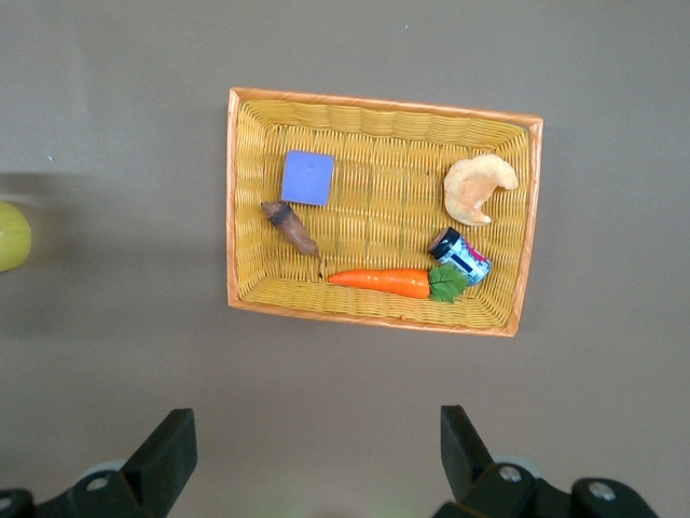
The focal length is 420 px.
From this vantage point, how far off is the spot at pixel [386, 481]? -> About 65.5 centimeters.
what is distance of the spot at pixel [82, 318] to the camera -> I'd estimate 63.3 centimeters.
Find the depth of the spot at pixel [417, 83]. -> 56.6 centimeters.
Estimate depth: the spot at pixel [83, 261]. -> Around 62.0 centimeters.
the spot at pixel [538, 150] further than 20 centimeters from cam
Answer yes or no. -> Yes.
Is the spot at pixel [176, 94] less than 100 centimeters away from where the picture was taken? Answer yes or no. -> Yes.
